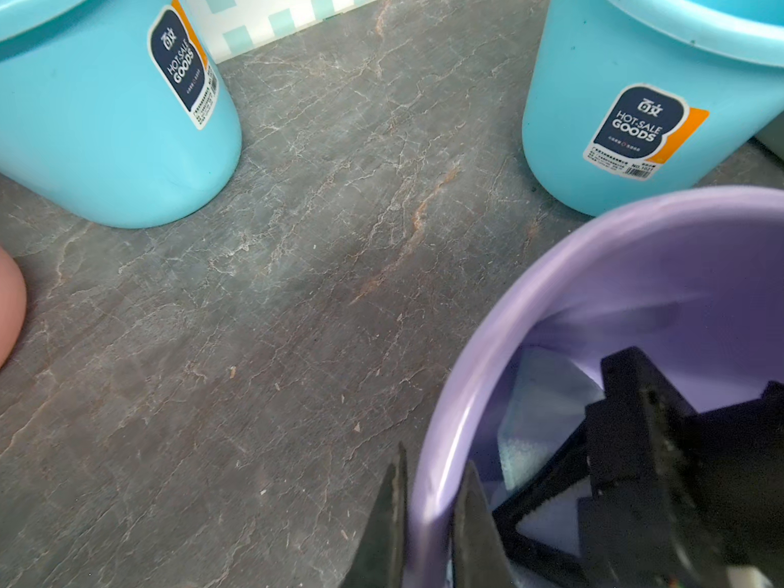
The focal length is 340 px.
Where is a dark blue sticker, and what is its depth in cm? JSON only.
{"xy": [646, 115], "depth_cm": 22.1}
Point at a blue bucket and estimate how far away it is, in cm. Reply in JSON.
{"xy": [663, 79], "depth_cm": 19.8}
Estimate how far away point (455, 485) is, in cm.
7.6
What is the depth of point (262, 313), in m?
0.295
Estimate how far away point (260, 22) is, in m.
0.416
